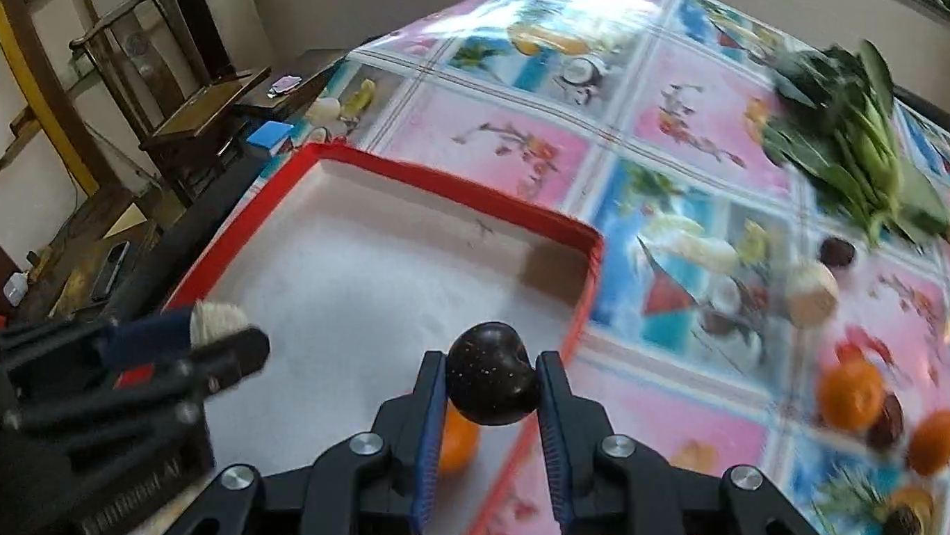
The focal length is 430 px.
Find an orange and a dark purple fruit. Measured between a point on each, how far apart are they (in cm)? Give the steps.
Orange: at (842, 394), depth ~ 12.9 cm
Dark purple fruit: at (491, 376), depth ~ 10.6 cm
Gap in the image plane ~ 15.3 cm
Depth gap = 12.9 - 10.6 = 2.3 cm
Straight-line distance = sqrt(gap in the image plane**2 + depth gap**2) = sqrt(15.3**2 + 2.3**2) = 15.5 cm
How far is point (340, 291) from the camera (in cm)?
21.7
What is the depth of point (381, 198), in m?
0.252
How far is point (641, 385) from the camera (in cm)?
17.6
